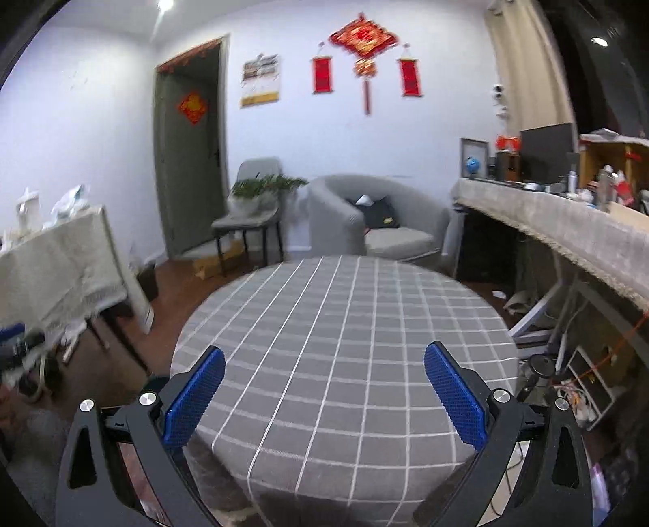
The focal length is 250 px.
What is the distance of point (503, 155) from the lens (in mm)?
1259

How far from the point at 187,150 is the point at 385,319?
9.024ft

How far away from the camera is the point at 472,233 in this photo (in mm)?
1422

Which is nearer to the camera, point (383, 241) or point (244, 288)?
point (244, 288)

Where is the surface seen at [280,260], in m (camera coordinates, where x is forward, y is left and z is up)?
(1.978, 0.351, 0.108)

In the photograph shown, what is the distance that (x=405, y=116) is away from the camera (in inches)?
56.36

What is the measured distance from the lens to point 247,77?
1.447 m

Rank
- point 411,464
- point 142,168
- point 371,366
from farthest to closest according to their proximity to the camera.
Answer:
point 142,168, point 371,366, point 411,464

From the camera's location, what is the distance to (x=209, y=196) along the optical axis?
8.507ft

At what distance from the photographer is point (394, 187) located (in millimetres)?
1532

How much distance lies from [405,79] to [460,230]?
45.60 inches

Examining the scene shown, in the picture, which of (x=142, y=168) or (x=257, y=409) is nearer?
(x=257, y=409)

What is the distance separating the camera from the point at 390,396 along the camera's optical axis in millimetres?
220

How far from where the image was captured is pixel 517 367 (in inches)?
8.60

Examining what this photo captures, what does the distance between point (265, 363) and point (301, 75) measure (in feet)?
6.373

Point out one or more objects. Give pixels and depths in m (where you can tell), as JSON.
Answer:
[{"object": "checked cloth", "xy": [345, 345], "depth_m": 0.299}, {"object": "long cluttered side table", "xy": [568, 227]}]

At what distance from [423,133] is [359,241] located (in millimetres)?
1088

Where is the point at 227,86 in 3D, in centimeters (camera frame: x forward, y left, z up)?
(149.2, 78.6, 152.5)
